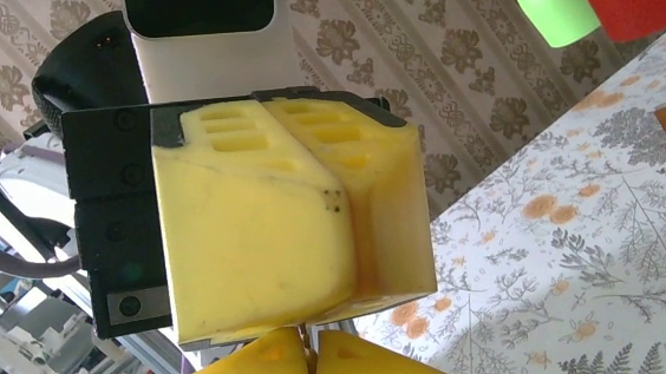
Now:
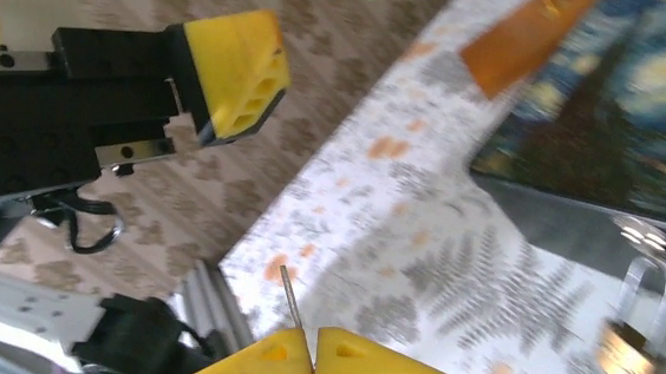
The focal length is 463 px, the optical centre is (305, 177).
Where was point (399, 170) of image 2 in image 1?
[564, 240]
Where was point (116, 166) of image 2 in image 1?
moved
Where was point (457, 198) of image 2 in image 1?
[641, 294]
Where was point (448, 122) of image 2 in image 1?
[633, 195]
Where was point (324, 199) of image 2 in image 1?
[466, 251]
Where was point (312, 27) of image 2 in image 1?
[476, 62]
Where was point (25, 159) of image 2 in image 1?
moved
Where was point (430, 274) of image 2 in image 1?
out of view
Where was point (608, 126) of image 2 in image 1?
out of view
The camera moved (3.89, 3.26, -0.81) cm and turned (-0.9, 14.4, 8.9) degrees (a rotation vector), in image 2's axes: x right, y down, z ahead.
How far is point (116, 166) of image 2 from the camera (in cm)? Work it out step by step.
Match in image 1: it moved, so can't triangulate
Depth by eye ≈ 21.3 cm
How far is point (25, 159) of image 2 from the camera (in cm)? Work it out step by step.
Match in image 1: it moved, so can't triangulate
Depth by eye ≈ 17.3 cm
